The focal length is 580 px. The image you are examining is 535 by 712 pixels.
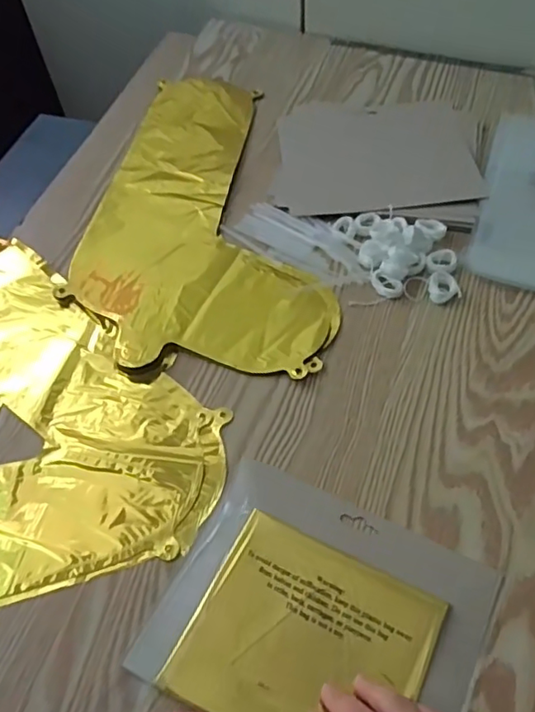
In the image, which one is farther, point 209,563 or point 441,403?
point 441,403

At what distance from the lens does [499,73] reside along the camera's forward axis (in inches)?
28.48

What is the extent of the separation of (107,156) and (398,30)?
1.295ft

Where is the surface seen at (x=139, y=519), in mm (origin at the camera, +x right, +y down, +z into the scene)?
(-92, 118, 407)

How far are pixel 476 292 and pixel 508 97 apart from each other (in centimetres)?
30.7

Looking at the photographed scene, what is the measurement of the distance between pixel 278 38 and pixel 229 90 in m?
0.132

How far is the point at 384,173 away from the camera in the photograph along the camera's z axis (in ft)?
2.010

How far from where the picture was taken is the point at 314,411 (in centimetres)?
45.7

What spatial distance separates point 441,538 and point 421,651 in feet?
0.252

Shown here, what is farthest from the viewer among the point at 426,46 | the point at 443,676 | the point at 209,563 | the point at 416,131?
the point at 426,46

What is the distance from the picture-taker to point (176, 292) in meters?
0.530

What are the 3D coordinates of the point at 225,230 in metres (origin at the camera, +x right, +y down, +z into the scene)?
(-0.042, -0.123, 0.583)

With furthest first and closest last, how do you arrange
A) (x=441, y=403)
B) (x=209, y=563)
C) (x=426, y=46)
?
(x=426, y=46)
(x=441, y=403)
(x=209, y=563)

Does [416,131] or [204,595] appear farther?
[416,131]

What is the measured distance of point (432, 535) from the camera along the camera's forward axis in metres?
0.394

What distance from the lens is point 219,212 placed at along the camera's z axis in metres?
0.598

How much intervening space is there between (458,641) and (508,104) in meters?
0.590

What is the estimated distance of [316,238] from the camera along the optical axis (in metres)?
0.565

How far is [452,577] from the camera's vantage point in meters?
0.375

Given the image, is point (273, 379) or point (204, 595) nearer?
point (204, 595)

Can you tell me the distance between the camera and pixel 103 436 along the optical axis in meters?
0.450

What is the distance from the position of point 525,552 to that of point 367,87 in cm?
56.2

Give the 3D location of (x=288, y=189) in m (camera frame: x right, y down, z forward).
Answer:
(0.021, -0.169, 0.606)
